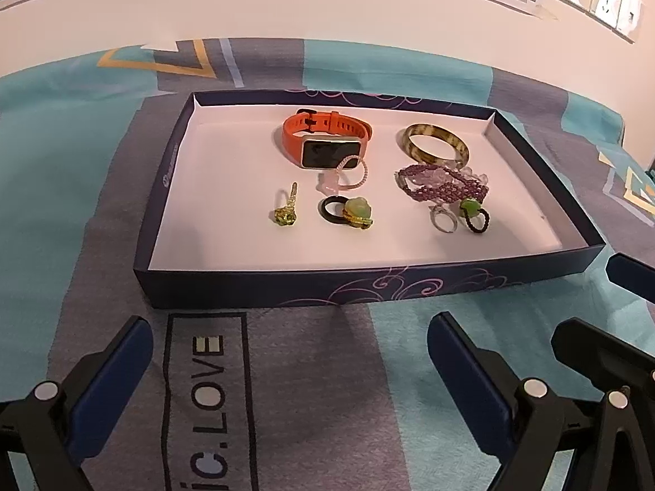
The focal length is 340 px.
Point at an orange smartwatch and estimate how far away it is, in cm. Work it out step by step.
Position in the image: (321, 156)
Edges: (282, 136), (366, 143)
Apparent size = √((366 − 282)² + (143 − 136)²) = 84 px
Actual size ≈ 6.1 cm
Depth = focal length × actual size / apparent size = 340 × 6.1 / 84 = 24.7 cm
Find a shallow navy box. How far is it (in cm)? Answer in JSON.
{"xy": [209, 244], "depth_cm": 19.2}
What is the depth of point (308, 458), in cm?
11.7
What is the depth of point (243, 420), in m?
0.127
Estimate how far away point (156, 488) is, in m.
0.100
